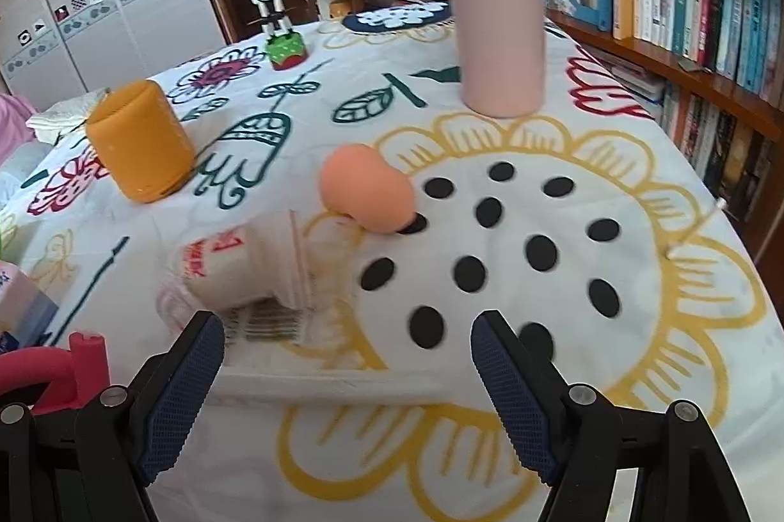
Operator: To slide the sponge toward the bagged shower cap seen at (245, 264), which way should I push it, right or left, from the camera's view?
A) left B) right
Robot: A
Operator: If the speaker gets picked up only if it is not farther from the camera than the bagged shower cap seen at (245, 264), does the speaker get picked up?
A) yes B) no
Robot: B
Operator: Would pushing the bagged shower cap seen at (245, 264) to the right, as seen from the camera, move it toward the sponge?
A) no B) yes
Robot: B
Operator: If the speaker and the flask were both pushed rightward across the camera's view, which of the flask or the speaker would be in the lead?
A) the speaker B) the flask
Robot: B
Operator: Turning the image 90 degrees counterclockwise, in which half would the speaker land, bottom or top?
A) bottom B) top
Robot: A
Operator: If the bagged shower cap seen at (245, 264) gets picked up only if it is not closer to the camera than the speaker, does the bagged shower cap seen at (245, 264) get picked up?
A) yes B) no
Robot: B
